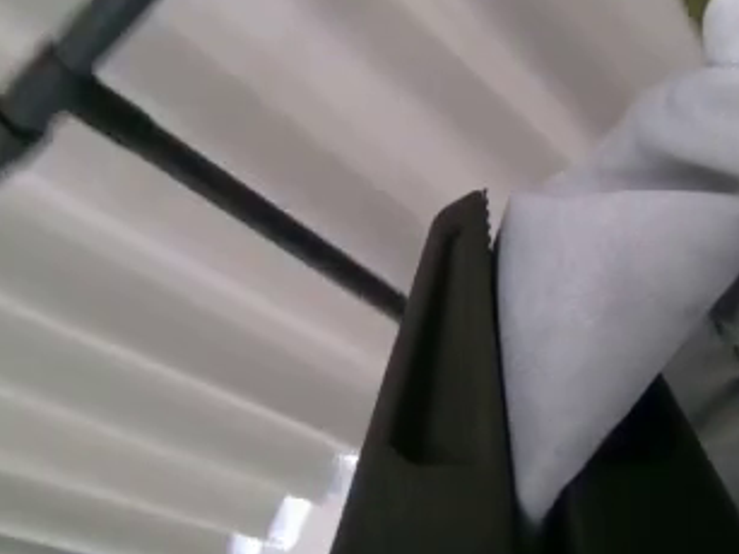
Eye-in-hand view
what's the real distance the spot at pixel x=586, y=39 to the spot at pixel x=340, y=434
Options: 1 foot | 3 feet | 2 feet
3 feet
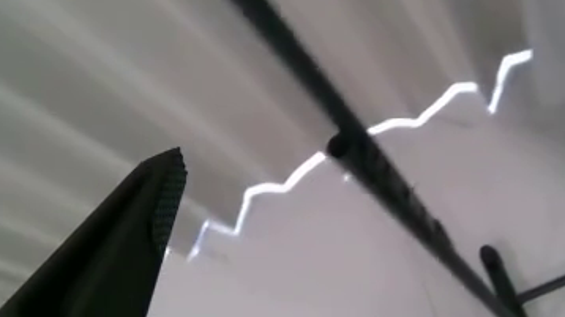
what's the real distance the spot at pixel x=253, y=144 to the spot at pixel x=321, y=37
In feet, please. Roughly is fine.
1 foot
